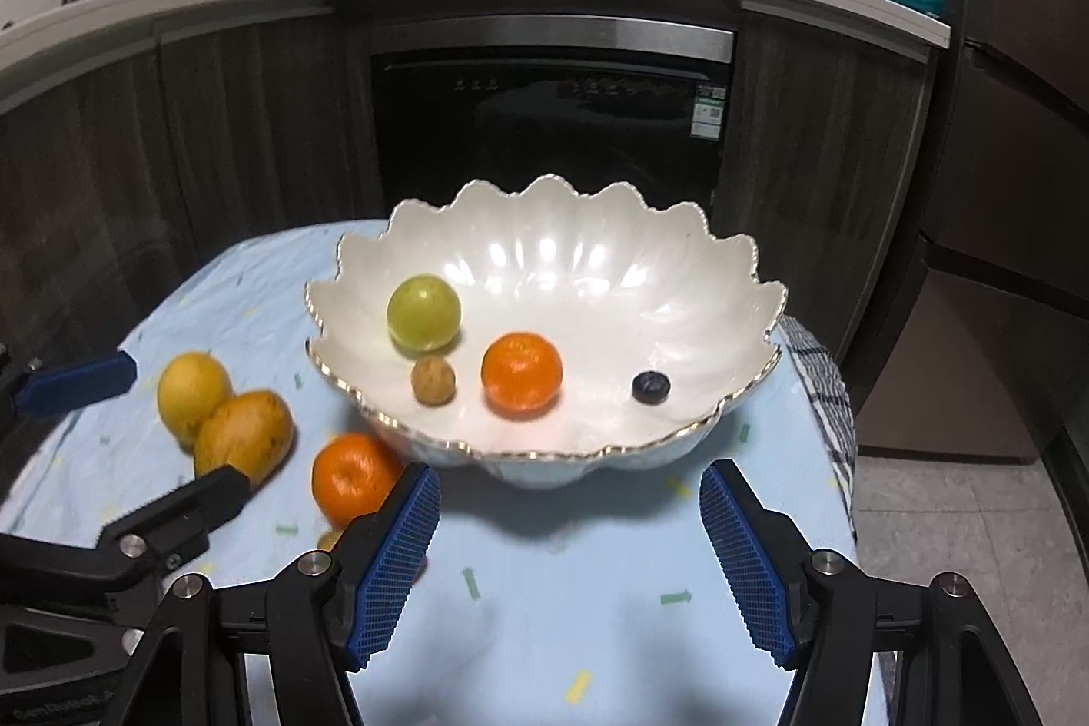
Before I do anything, I need to know how wide the small orange at (522, 366) is. Measure in inches.
1.7 inches

Next: the yellow fruit at (248, 432) or the green grape at (423, 308), which is closer to the camera?
the yellow fruit

The white scalloped bowl at (629, 287) is how far from the small orange at (522, 366) in inches?
5.7 inches

